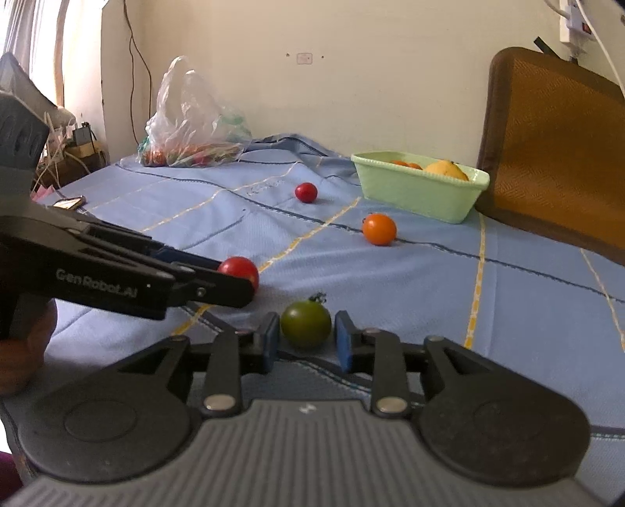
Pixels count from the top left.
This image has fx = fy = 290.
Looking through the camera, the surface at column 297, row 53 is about 47 cm away.
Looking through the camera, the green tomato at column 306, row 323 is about 14 cm away.
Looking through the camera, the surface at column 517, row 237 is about 27 cm away.
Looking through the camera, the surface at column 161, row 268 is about 11 cm away.
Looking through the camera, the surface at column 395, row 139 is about 48 cm away.
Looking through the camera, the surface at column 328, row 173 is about 45 cm away.
